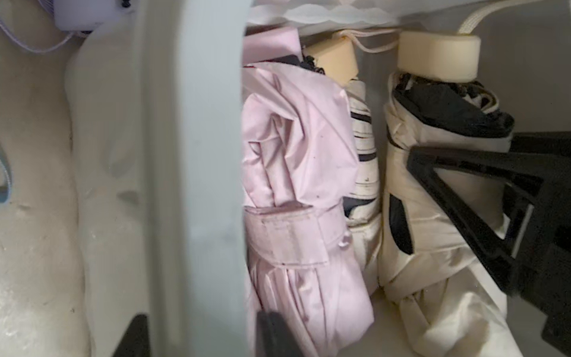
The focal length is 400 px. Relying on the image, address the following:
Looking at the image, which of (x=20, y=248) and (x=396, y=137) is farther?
(x=396, y=137)

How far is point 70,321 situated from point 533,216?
218 mm

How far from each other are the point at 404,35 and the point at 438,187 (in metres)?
0.082

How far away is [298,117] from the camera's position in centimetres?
17.8

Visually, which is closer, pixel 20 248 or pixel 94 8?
pixel 94 8

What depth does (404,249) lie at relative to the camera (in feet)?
0.914

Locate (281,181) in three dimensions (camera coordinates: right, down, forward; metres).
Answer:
(-0.003, 0.000, 0.181)

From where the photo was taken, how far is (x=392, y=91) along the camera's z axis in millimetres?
259

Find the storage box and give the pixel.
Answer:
(196, 69)

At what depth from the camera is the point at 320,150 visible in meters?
0.190

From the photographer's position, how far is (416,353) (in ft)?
0.905

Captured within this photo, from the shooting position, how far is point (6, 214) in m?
0.158

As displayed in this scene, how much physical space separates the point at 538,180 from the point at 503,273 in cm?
4.6

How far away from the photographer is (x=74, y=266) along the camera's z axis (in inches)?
7.29

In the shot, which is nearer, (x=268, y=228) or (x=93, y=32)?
(x=93, y=32)

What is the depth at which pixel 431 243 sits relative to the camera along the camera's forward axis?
269 millimetres

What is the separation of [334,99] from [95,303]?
0.142 m

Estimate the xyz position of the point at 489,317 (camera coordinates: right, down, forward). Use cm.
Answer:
(11.1, 6.9, 26.7)
